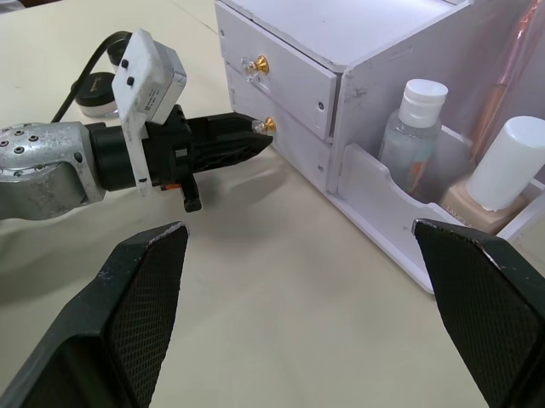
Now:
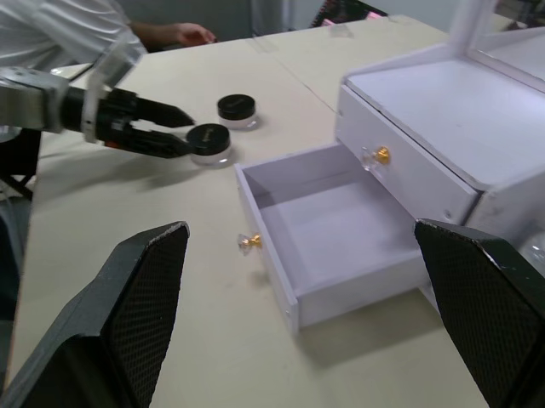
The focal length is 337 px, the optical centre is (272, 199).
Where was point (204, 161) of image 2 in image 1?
[97, 113]
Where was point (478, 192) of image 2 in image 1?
[337, 75]
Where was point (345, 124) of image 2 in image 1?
[228, 44]
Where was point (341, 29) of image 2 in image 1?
out of view
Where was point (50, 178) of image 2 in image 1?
out of view
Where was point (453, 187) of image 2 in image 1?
[319, 76]
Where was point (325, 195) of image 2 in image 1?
hidden
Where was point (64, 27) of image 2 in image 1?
out of view
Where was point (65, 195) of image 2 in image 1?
out of view
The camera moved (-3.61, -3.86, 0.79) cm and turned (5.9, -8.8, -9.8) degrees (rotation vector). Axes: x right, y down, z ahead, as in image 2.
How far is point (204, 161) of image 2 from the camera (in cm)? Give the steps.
In image 1: (97, 113)
Lens distortion: small
Without the rotation = (97, 113) rotated by (-5.9, 8.8, 9.8) degrees = (174, 131)
Shift in x = 174 - 204 = -30 px
Pixels from centre = 174 - 272 = -98 px
Depth = (focal length · move right - pixels from centre · move ahead) / shift = (337 · (-3.61) - (-98) · 0.79) / (-30) = (-1216.57 - (-77.42)) / (-30) = -1139.15 / (-30) = 38.0 cm
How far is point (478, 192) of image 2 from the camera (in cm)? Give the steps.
In image 1: (337, 75)
Lens distortion: small
Without the rotation = (337, 75) rotated by (-5.9, 8.8, 9.8) degrees = (408, 126)
Shift in x = 408 - 478 = -70 px
Pixels from centre = 408 - 272 = 136 px
Depth = (focal length · move right - pixels from centre · move ahead) / shift = (337 · (-3.61) - 136 · 0.79) / (-70) = (-1216.57 - 107.44) / (-70) = -1324.01 / (-70) = 18.9 cm
